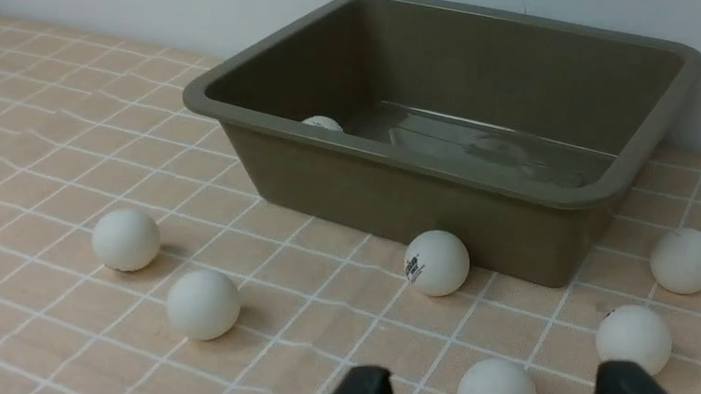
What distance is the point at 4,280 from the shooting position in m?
0.58

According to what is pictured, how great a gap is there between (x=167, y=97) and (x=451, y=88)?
26.1 cm

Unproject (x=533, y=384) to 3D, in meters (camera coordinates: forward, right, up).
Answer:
(0.420, 0.092, -0.095)

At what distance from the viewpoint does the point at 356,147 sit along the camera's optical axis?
19.86 inches

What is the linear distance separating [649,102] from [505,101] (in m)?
0.12

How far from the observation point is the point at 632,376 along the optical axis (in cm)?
10.4

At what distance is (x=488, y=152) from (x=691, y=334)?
0.23m

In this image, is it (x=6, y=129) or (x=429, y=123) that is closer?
(x=429, y=123)

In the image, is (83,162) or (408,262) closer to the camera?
(408,262)

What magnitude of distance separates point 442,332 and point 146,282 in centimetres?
19.7

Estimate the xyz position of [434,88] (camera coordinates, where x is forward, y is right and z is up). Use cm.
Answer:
(70.4, 7.0, 9.1)

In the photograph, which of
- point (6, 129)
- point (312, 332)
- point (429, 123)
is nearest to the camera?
point (312, 332)

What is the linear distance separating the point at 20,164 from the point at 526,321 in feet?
1.40

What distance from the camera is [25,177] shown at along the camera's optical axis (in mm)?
688

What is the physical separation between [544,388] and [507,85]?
0.29 meters

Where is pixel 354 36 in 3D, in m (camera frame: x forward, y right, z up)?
(0.714, 0.004, 0.134)

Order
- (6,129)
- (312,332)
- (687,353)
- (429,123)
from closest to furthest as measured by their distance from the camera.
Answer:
(687,353)
(312,332)
(429,123)
(6,129)

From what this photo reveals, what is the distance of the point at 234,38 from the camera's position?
2.740 ft

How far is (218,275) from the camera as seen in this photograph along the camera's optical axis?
1.693 ft

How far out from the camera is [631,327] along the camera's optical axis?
1.418 feet

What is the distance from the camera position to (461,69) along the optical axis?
68.1 cm

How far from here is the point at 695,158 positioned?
629 mm

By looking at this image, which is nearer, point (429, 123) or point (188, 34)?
point (429, 123)
